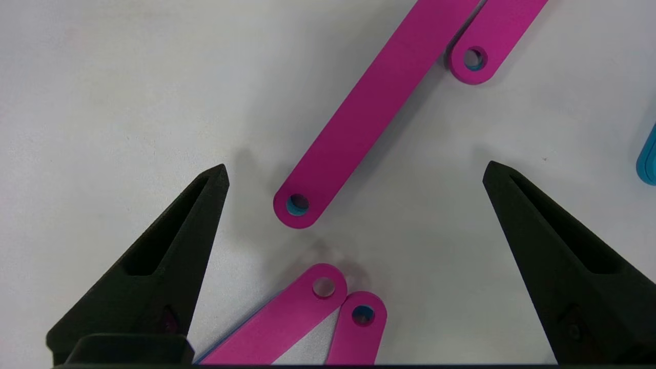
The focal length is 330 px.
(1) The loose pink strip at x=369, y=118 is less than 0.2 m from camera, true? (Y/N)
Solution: Y
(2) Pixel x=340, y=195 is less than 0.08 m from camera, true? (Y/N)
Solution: N
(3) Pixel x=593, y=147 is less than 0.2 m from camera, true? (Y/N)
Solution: Y
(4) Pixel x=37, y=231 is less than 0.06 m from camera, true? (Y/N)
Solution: N
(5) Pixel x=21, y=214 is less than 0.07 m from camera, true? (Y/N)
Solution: N
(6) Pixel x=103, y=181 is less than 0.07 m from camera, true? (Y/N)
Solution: N
